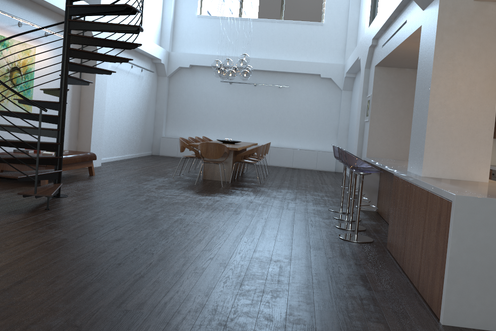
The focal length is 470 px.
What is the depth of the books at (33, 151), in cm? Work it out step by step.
Edges: (24, 150), (45, 151)
True size ≈ 36.2 cm
Apparent size = √((45 - 24)² + (151 - 150)²) = 21 px
Distance from the camera = focal length × true size / apparent size = 470 × 36.2 / 21 = 810.2 cm
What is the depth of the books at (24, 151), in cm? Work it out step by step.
Edges: (13, 149), (35, 151)
True size ≈ 37.1 cm
Apparent size = √((35 - 13)² + (151 - 149)²) = 22 px
Distance from the camera = focal length × true size / apparent size = 470 × 37.1 / 22 = 792.6 cm
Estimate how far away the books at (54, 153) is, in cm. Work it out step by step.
Edges: (44, 153), (67, 151)
True size ≈ 40.1 cm
Apparent size = √((67 - 44)² + (153 - 151)²) = 23 px
Distance from the camera = focal length × true size / apparent size = 470 × 40.1 / 23 = 819.4 cm
